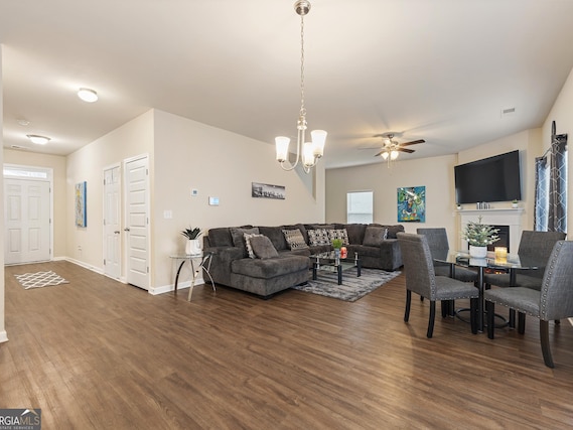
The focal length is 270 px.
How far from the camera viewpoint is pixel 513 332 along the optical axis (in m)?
2.54

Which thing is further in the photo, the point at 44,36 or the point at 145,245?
the point at 145,245

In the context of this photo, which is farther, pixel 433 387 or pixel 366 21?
pixel 366 21

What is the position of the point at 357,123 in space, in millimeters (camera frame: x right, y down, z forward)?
(1227, -1559, 4547)

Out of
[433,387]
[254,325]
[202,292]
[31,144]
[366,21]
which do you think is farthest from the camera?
[31,144]

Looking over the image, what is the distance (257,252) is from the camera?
4.15 meters

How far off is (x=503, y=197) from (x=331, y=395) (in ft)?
19.0

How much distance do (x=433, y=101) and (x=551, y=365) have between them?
126 inches

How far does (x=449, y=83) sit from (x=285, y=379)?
3.57 meters

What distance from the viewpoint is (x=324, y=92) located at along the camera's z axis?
3422 millimetres

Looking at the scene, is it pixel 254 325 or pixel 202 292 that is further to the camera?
pixel 202 292

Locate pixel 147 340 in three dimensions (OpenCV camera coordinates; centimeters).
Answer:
(-126, 115, 254)

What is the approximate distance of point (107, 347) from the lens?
7.97ft

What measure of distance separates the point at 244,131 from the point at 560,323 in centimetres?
519

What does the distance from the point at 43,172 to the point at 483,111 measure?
947 centimetres

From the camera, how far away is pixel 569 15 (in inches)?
79.9

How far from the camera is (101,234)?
5529mm

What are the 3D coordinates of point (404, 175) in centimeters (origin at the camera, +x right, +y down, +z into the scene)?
(342, -114, 766)

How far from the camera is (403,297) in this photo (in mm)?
3671

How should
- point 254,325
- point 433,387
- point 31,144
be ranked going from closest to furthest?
point 433,387, point 254,325, point 31,144

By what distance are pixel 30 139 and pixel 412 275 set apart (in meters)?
7.28

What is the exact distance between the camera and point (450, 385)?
5.80 ft

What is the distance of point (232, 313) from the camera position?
320 centimetres
